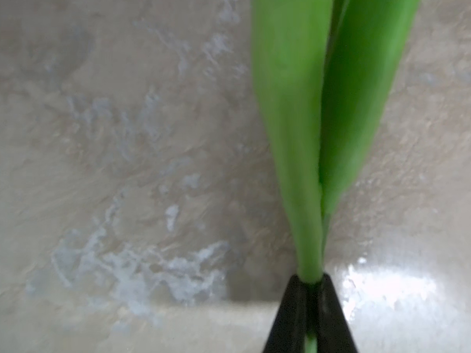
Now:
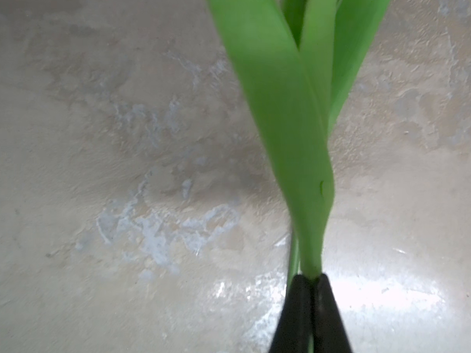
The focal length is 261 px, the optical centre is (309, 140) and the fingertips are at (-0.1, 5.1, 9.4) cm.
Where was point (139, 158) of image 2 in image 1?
[106, 174]
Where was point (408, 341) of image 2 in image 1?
out of view
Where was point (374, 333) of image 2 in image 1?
out of view
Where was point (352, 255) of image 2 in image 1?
[399, 315]
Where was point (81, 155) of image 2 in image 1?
[26, 167]
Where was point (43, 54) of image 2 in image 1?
out of view
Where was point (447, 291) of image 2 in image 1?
out of view
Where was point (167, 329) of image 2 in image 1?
out of view
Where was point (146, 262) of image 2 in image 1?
[120, 312]
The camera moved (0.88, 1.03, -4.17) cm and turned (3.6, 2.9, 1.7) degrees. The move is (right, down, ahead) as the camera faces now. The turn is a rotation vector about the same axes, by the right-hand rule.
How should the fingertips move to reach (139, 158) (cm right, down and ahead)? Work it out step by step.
In image 1: (106, 174)
Lens distortion: small
With the camera's turn undone = (106, 174) rotated by (-3.6, -2.9, -1.7) degrees = (83, 199)
Disparity in x = 83 - 139 = -56 px
Pixels from centre = 83 - 309 = -226 px
Depth = (focal length * move right - pixels from centre * move ahead) / disparity = (261 * 0.88 - (-226) * (-4.17)) / (-56) = (229.68 - 942.42) / (-56) = -712.74 / (-56) = 12.7 cm
Right of the camera = (x - centre x) * depth / focal length = (139 - 309) * 12.7 / 261 = -8.3 cm
Down from the camera = (y - centre y) * depth / focal length = (158 - 140) * 12.7 / 261 = 0.9 cm
Offset = (right, down, depth) - fingertips = (-8.3, 0.9, 12.7) - (-0.1, 5.1, 9.4) = (-8.2, -4.2, 3.3) cm
Between the fingers? no
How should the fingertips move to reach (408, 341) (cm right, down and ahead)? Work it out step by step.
In image 1: out of view, so can't triangulate
Depth by eye ~ 14.8 cm
Right of the camera ~ 5.6 cm
Down from the camera ~ 10.7 cm
Offset = (right, down, depth) - fingertips = (5.6, 10.7, 14.8) - (-0.1, 5.1, 9.4) = (5.7, 5.6, 5.4) cm
Between the fingers? no
